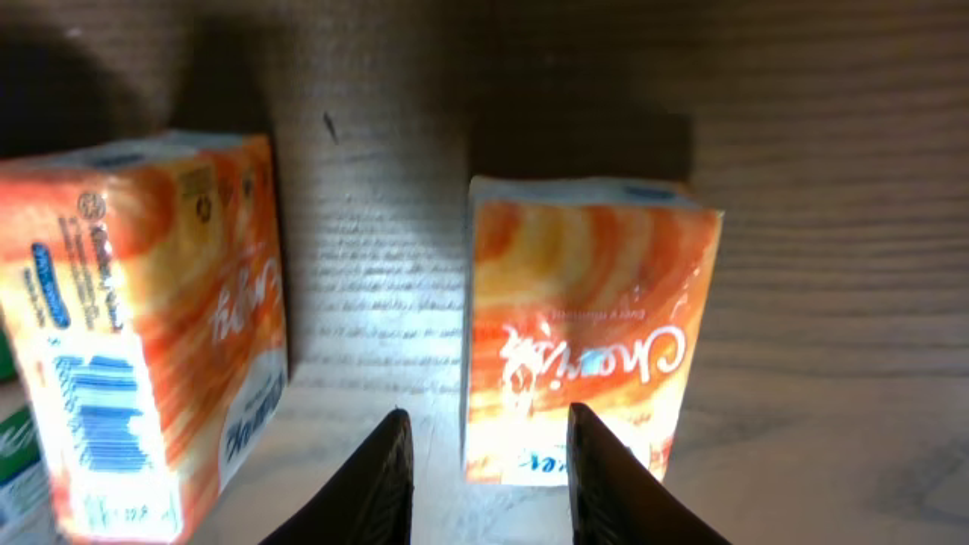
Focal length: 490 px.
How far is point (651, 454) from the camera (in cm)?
11.4
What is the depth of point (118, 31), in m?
0.109
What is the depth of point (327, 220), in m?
0.125
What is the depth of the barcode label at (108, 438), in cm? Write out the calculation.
Real size ~ 1.7 cm
Edge pixels: (65, 445), (160, 431)
Size in the image = sqrt((160 - 65)**2 + (445 - 431)**2) = 96 px
Depth = focal length * real size / size in the image = 490 * 1.7 / 96 = 8.7 cm
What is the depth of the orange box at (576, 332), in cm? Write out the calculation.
Real size ~ 4.9 cm
Edge pixels: (467, 328), (697, 337)
Size in the image = sqrt((697 - 467)**2 + (337 - 328)**2) = 230 px
Depth = focal length * real size / size in the image = 490 * 4.9 / 230 = 10.4 cm
